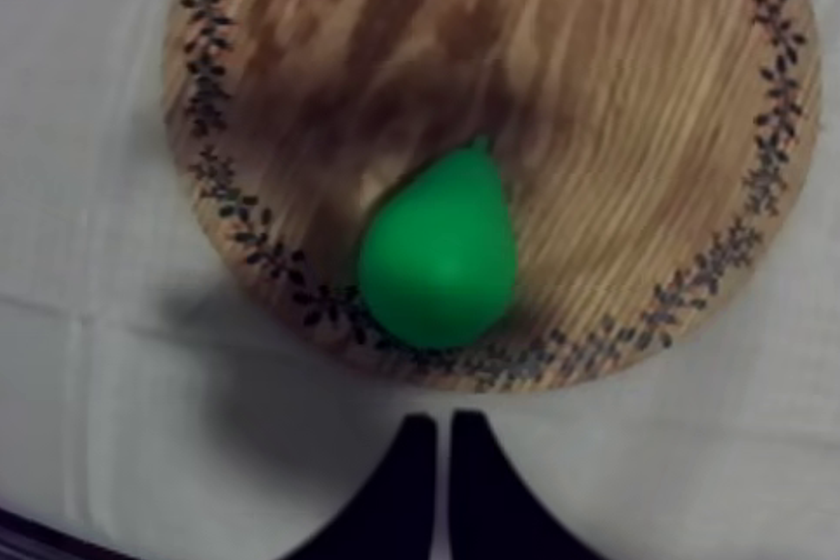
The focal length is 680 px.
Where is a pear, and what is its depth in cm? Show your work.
Position in the image: (439, 260)
Opposite edges: (405, 185), (483, 332)
Apparent size = √((483 - 405)² + (332 - 185)²) = 166 px
True size ≈ 6.3 cm
Depth = focal length · true size / apparent size = 680 · 6.3 / 166 = 25.8 cm
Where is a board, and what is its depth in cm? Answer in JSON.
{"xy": [632, 98], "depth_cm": 28.6}
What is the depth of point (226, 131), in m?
0.284
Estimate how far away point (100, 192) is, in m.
0.292
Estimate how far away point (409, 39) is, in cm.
28.2
